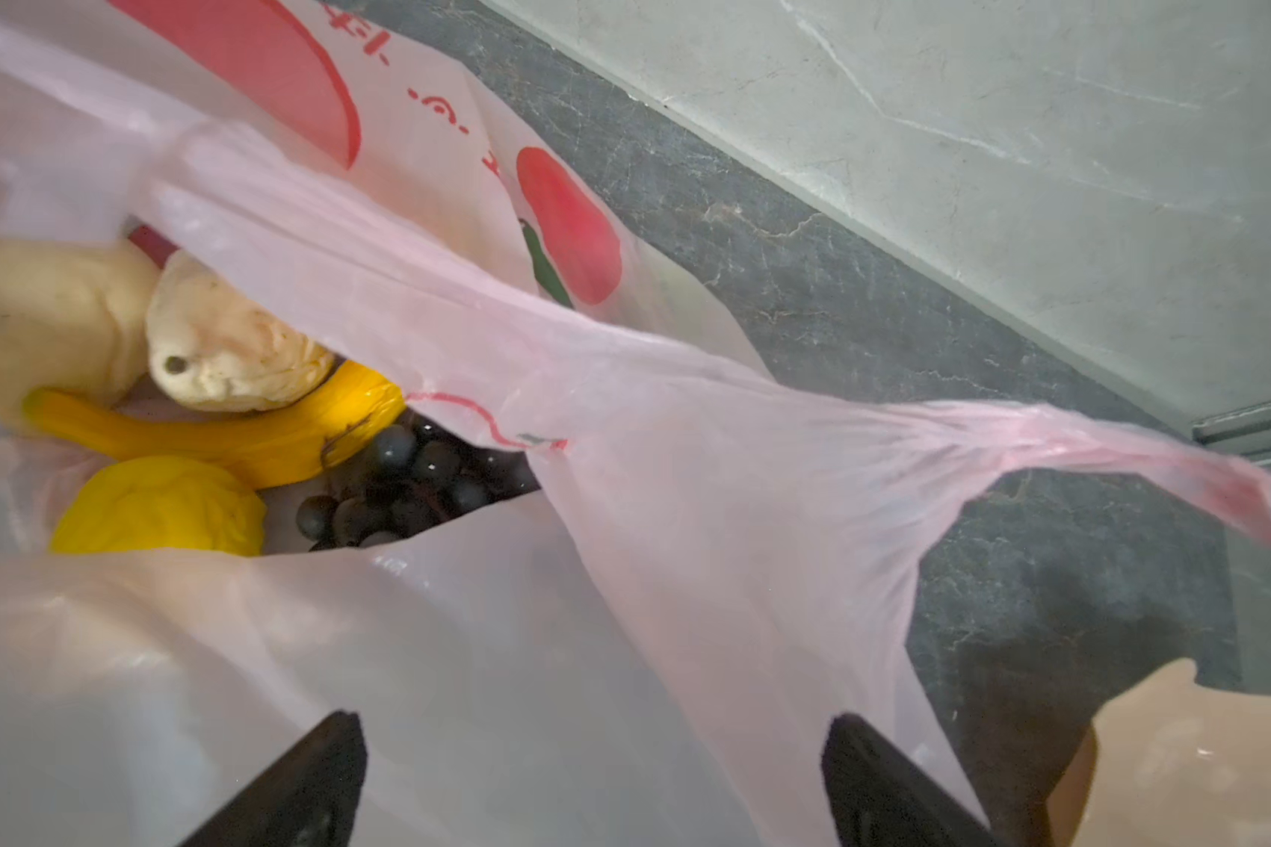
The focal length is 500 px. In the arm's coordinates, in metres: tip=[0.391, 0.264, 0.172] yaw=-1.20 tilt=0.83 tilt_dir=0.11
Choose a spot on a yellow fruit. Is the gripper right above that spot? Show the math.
Yellow fruit: pixel (161, 505)
Where the gripper would land: (503, 673)
Offset right in the image ≈ -0.128 m
Offset up in the image ≈ 0.058 m
Image right, in the arm's axes = (cos(yaw), sin(yaw)) = (cos(-1.20), sin(-1.20)) = (0.362, -0.932)
Image up, in the arm's axes = (-sin(yaw), cos(yaw)) = (0.932, 0.362)
Move = offset right * image right + offset up * image up = -0.128 * (0.362, -0.932) + 0.058 * (0.932, 0.362) = (0.008, 0.140) m
Target = tip + move = (0.391, 0.264) + (0.008, 0.140) = (0.399, 0.404) m
Distance to move = sqrt(0.008^2 + 0.140^2) = 0.140 m
Lined up (within 0.02 m)? 0.140 >= 0.02, so no
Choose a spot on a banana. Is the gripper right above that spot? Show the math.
Banana: pixel (223, 434)
Where the gripper would land: (503, 673)
Offset right in the image ≈ -0.120 m
Offset up in the image ≈ 0.089 m
Image right, in the arm's axes = (cos(yaw), sin(yaw)) = (cos(-1.20), sin(-1.20)) = (0.362, -0.932)
Image up, in the arm's axes = (-sin(yaw), cos(yaw)) = (0.932, 0.362)
Move = offset right * image right + offset up * image up = -0.120 * (0.362, -0.932) + 0.089 * (0.932, 0.362) = (0.040, 0.144) m
Target = tip + move = (0.391, 0.264) + (0.040, 0.144) = (0.431, 0.408) m
Distance to move = sqrt(0.040^2 + 0.144^2) = 0.149 m
Lined up (within 0.02 m)? 0.149 >= 0.02, so no
